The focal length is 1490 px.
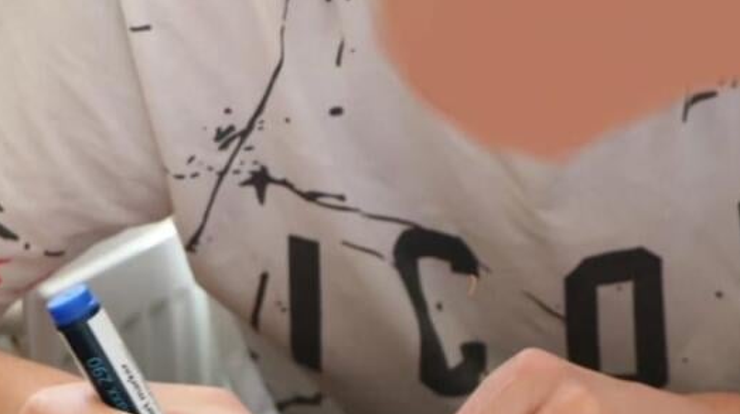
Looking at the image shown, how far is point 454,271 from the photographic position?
0.78m

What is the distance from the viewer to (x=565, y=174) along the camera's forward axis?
728mm

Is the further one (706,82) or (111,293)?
(111,293)

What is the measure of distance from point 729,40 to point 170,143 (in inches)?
10.8

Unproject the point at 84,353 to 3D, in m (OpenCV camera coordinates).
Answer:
(-0.11, 0.05, 0.55)

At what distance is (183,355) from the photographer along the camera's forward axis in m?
1.05

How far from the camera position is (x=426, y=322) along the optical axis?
79 cm

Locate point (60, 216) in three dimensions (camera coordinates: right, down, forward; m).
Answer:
(-0.15, 0.00, 0.73)

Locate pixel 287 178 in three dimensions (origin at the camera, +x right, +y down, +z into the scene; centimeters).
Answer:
(-4, -1, 76)

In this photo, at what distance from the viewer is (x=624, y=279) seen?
2.53 feet

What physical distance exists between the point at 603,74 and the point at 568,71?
0.05 feet

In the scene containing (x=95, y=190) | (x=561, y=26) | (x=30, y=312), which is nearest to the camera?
(x=561, y=26)

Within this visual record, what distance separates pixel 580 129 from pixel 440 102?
69 mm

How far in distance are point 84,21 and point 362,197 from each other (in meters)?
0.16

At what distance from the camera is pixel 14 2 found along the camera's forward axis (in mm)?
729

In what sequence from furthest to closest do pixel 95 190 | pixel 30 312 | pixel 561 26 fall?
pixel 30 312, pixel 95 190, pixel 561 26

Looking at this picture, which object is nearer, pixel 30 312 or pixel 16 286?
pixel 16 286

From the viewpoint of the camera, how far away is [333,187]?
2.47 feet

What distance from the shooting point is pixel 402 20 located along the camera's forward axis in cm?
71

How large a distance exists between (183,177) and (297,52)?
9 centimetres

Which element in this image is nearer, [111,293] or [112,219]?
[112,219]

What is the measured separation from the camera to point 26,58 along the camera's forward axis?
2.36 feet

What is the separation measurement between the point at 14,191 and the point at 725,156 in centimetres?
35
